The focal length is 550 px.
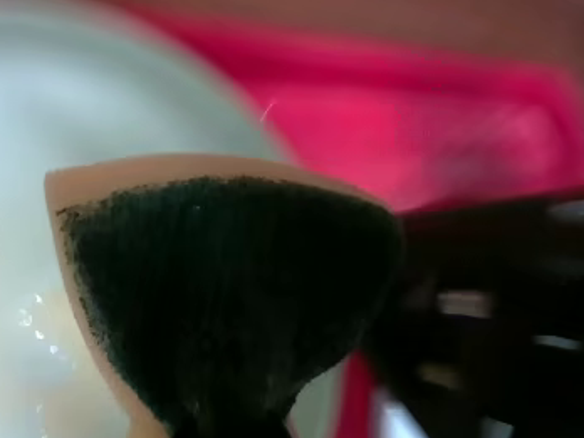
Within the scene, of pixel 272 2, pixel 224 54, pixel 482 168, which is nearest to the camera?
pixel 224 54

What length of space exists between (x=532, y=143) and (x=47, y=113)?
246mm

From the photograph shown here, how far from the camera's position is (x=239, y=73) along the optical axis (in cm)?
19.3

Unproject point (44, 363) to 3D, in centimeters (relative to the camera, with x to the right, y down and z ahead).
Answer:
(-7.4, 4.3, 15.4)

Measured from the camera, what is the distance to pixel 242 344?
0.09 m

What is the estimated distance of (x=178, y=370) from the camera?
83 millimetres

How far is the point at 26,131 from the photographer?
0.15 metres

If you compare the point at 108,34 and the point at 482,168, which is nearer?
the point at 108,34

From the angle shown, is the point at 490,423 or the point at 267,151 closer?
the point at 490,423

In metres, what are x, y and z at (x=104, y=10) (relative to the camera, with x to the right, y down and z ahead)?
(-0.061, -0.068, 0.175)

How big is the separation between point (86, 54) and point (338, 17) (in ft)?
0.37

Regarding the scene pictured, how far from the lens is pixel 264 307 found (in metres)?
0.09

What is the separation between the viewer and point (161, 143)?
0.17 m

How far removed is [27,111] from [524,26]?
257 mm

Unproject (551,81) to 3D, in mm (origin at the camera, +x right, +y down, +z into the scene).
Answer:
(128, -68, 288)

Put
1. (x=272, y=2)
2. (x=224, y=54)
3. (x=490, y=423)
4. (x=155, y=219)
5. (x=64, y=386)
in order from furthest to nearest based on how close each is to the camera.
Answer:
(x=272, y=2) → (x=224, y=54) → (x=64, y=386) → (x=490, y=423) → (x=155, y=219)

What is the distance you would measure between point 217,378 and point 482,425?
0.08 m

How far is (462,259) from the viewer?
0.14 m

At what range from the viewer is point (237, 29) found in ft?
0.67

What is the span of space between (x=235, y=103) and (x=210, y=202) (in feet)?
0.37

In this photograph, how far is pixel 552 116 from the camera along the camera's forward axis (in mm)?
299

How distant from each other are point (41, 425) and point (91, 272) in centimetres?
9.9

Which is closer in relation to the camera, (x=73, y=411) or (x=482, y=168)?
(x=73, y=411)
